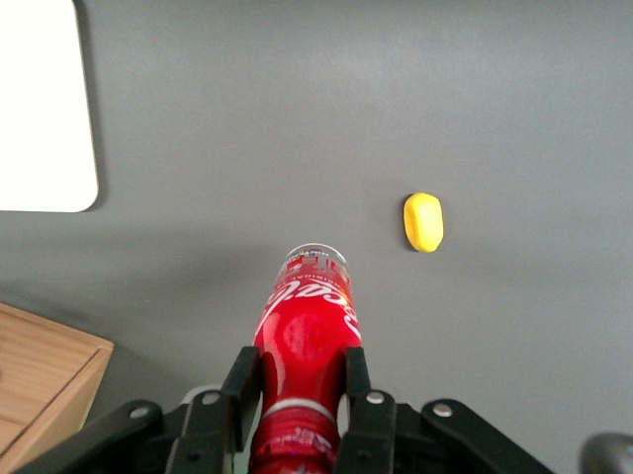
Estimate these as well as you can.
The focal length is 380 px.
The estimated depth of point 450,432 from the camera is 0.092 meters.
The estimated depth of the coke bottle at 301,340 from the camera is 0.144 meters.
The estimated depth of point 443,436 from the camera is 0.093 meters.
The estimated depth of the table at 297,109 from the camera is 0.487 meters.
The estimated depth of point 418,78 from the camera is 0.491 meters.
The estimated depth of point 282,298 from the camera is 0.172 meters.
